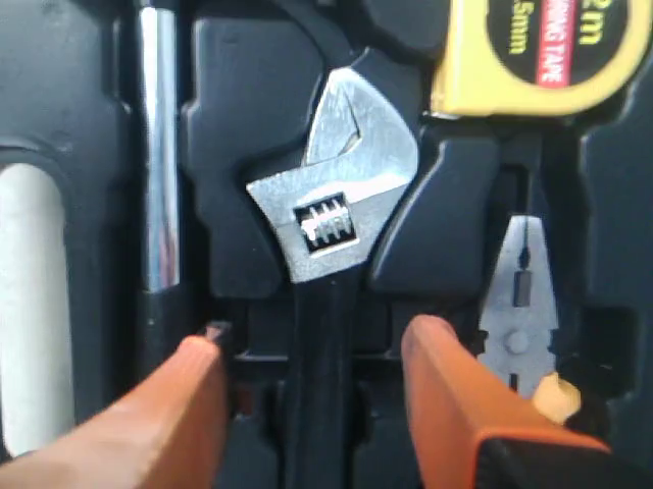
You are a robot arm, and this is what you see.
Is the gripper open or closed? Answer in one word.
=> Open
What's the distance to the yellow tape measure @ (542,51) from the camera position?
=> That's 0.134 metres.
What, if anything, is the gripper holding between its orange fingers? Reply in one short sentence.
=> The gripper doesn't appear to be holding anything.
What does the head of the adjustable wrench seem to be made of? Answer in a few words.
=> Shiny silver metal
